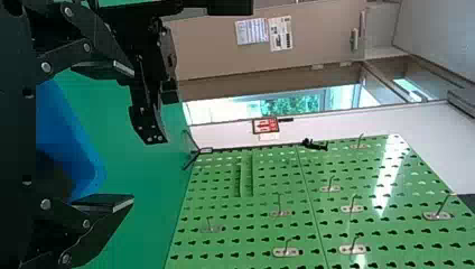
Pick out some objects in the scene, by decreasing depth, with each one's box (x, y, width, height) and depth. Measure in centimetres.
1. white paper sheet: [235, 18, 34, 27]; 226.4 cm
2. white paper sheet: [269, 16, 25, 36]; 225.7 cm
3. black clamp: [301, 138, 28, 13]; 102.5 cm
4. metal pegboard hook: [320, 175, 21, 18]; 93.7 cm
5. metal pegboard hook: [270, 193, 21, 24]; 86.9 cm
6. green pegboard: [166, 134, 309, 135]; 85.9 cm
7. metal pegboard hook: [201, 216, 23, 17]; 85.5 cm
8. metal pegboard hook: [341, 194, 23, 20]; 84.5 cm
9. metal pegboard hook: [422, 193, 34, 28]; 77.8 cm
10. metal pegboard hook: [272, 238, 28, 20]; 74.3 cm
11. metal pegboard hook: [339, 234, 27, 20]; 72.6 cm
12. blue plastic bin: [36, 81, 70, 121]; 31.5 cm

